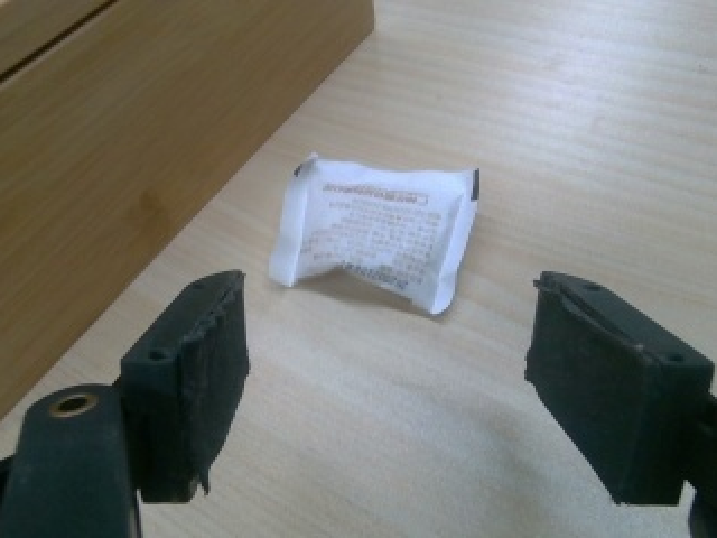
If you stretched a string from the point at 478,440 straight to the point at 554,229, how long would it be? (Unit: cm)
7.4 cm
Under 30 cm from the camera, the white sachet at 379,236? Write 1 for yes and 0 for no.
1
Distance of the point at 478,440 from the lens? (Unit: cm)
12.8 cm
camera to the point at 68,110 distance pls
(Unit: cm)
12.5 cm
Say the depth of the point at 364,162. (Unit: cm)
18.7 cm
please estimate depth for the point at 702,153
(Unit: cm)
17.2 cm
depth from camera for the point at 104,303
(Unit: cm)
16.0 cm
